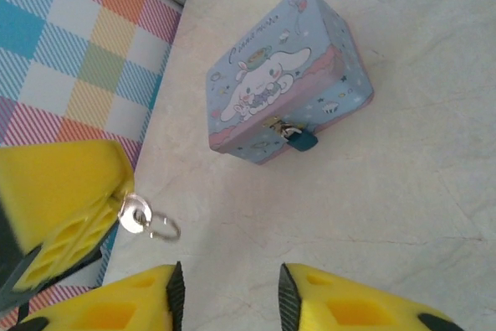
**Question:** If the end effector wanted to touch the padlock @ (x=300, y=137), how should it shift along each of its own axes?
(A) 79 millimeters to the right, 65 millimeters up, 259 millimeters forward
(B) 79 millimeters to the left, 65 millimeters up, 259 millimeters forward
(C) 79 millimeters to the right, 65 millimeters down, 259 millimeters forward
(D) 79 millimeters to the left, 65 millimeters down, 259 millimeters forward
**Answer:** (C)

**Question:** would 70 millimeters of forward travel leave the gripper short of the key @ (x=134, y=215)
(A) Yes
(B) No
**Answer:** (B)

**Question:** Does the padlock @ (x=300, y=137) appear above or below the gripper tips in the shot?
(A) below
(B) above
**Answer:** (B)

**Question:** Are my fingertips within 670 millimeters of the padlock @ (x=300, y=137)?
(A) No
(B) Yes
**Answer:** (B)

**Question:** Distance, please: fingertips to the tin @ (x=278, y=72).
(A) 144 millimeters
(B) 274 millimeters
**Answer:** (B)

